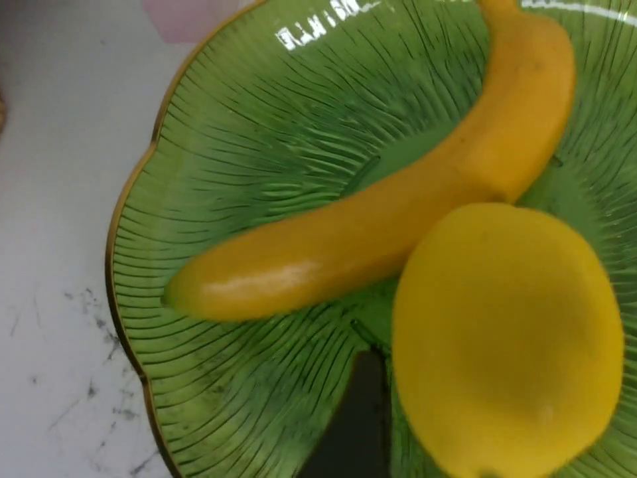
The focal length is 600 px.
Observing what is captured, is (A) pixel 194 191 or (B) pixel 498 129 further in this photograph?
(A) pixel 194 191

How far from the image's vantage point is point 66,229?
0.289m

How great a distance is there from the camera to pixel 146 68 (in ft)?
1.042

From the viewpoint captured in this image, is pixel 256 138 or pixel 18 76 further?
pixel 18 76

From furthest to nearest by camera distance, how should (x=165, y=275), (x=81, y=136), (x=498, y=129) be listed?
1. (x=81, y=136)
2. (x=165, y=275)
3. (x=498, y=129)

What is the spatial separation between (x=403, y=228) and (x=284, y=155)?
9.6 cm

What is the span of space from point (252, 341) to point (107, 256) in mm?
62

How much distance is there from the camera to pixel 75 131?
31.2cm

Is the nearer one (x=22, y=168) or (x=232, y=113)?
(x=232, y=113)

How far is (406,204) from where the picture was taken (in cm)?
18.4

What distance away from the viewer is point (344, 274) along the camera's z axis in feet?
0.613

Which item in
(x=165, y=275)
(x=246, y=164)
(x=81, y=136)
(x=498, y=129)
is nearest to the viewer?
(x=498, y=129)

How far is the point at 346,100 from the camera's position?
0.259 m

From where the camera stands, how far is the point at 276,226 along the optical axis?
19.8 centimetres

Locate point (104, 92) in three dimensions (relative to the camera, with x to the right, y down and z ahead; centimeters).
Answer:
(-11.2, -7.6, 31.9)

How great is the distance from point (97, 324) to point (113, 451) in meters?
0.055

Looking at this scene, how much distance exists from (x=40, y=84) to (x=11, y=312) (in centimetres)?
13.0

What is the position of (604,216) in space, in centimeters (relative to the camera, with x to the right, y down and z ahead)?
(10.9, -0.8, 23.0)

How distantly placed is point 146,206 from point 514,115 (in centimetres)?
13.9

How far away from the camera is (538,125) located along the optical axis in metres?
0.186

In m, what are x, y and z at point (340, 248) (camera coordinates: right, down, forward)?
(0.007, 0.003, 0.185)

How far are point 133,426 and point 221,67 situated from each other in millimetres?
151

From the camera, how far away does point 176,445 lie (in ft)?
0.638
